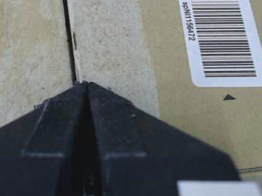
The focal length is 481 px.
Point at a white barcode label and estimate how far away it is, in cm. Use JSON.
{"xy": [222, 24], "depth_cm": 19.2}
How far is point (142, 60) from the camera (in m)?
0.183
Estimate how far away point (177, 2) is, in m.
0.197
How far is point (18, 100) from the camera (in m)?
0.178
